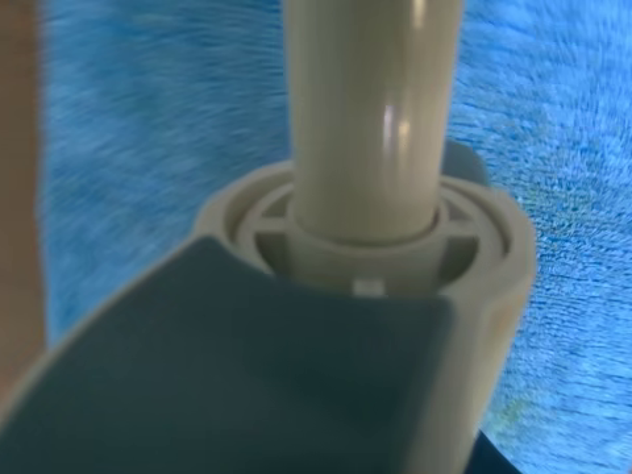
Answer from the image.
Q: Could you estimate how far the point at (235, 144) is from the camera? Answer in cm. Format: JSON
A: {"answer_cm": 17.8}
Q: Distance from camera to the cloth at (610, 171): does it exceed 7 cm? Format: JSON
A: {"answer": true}
Q: The point at (131, 53) closer than 9 cm to the lens? Format: JSON
A: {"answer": false}
Q: Please estimate how far the point at (131, 53) lies from the cloth at (610, 171). Answer in cm. Format: JSON
A: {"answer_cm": 19.7}
Q: I need to know: is the point at (95, 34) over 11 cm from the camera? Format: JSON
A: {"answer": true}
Q: Estimate depth: the point at (112, 140). Answer in cm. Format: JSON
A: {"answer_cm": 18.3}
